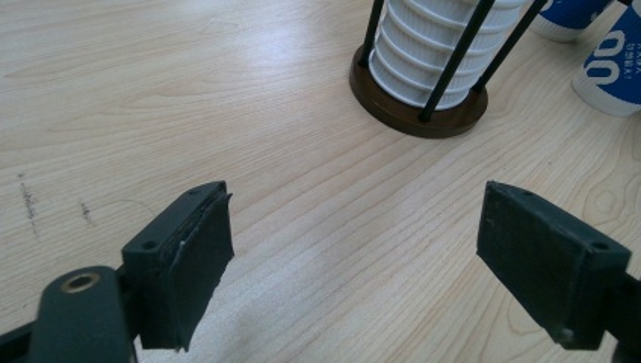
Query: I want the one farther from the camera, the spot at (626, 321) or the spot at (563, 145).
Result: The spot at (563, 145).
Query: What's the z-distance of the spot at (92, 111) from the camera? Measure in centimetres. Roughly is fine. Don't use digits.
Result: Twenty centimetres.
Query: How far away from the viewer does the holder at (419, 114) sit? Measure in centimetres. Roughly is fine. Don't use digits.
Result: Twenty-two centimetres.
Query: Depth estimate for the spot at (132, 304), please. Measure in centimetres. Roughly is fine. Don't use digits.
Result: Six centimetres.
Query: When you look at this picture and think about how far things are from the camera, which would you say is nearer, the spot at (372, 235) or the spot at (555, 111)?
Result: The spot at (372, 235).
Query: If I'm looking through this camera, how far away is the spot at (396, 173)? Measure in centimetres. Roughly is fine. Don't use digits.
Result: Twenty-one centimetres.
